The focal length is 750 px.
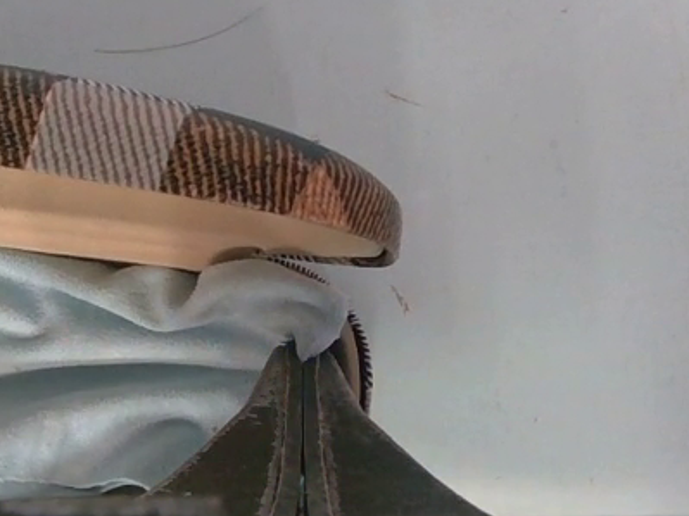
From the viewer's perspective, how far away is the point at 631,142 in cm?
15.0

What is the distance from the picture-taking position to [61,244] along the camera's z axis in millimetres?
150

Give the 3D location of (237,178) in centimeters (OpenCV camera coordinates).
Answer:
(-1.3, -1.0, 9.2)

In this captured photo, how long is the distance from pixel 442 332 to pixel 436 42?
0.194ft

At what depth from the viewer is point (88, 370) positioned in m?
0.154

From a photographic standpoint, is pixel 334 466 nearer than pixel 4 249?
Yes

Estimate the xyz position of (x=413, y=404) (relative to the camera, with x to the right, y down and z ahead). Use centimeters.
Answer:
(1.4, 3.1, 15.9)

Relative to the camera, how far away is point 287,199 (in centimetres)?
9.5

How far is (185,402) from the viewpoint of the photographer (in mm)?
151

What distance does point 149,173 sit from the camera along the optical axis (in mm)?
89

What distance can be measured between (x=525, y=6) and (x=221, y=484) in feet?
0.371

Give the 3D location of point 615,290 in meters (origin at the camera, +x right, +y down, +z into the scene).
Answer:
(0.055, 0.007, 0.153)

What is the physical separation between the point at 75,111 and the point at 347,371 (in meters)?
0.077

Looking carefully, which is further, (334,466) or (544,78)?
(544,78)

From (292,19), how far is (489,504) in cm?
11.0

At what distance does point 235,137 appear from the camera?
0.092 m

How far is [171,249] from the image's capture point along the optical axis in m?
0.147

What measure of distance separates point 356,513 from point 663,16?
12.0 cm

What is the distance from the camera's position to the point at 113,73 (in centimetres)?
15.9

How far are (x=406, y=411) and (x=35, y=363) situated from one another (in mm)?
79

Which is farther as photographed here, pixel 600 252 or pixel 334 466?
pixel 600 252
